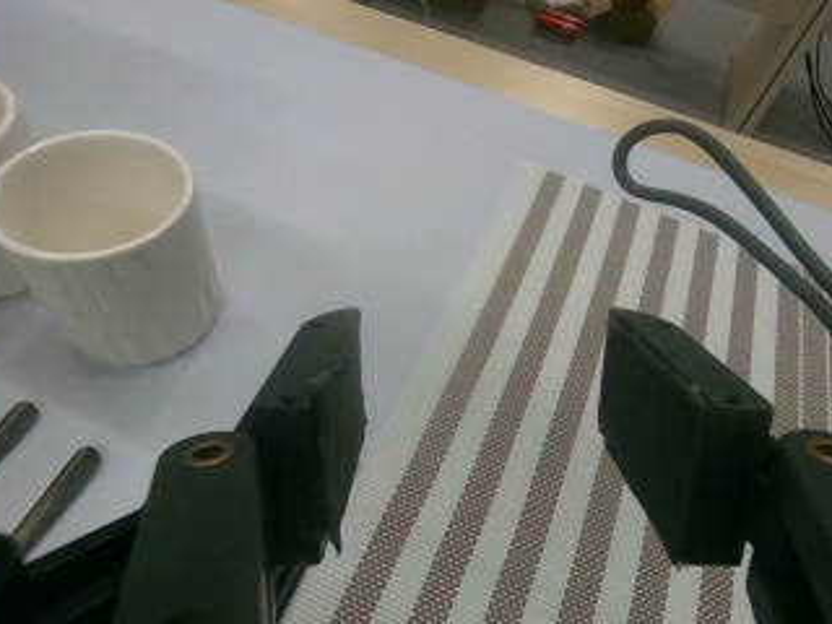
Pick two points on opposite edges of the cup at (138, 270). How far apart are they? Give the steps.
True size ≈ 8.6 cm
Opposite edges: (47, 142), (192, 345)
Size in the image = √((192 - 47)² + (345 - 142)²) = 249 px
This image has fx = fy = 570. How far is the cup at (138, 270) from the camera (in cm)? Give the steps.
Depth = focal length · true size / size in the image = 570 · 8.6 / 249 = 19.7 cm
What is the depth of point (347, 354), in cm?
8.8
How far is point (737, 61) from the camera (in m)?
1.78
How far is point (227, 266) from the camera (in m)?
0.26
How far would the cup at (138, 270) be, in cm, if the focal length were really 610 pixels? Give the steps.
Depth = focal length · true size / size in the image = 610 · 8.6 / 249 = 21.1 cm
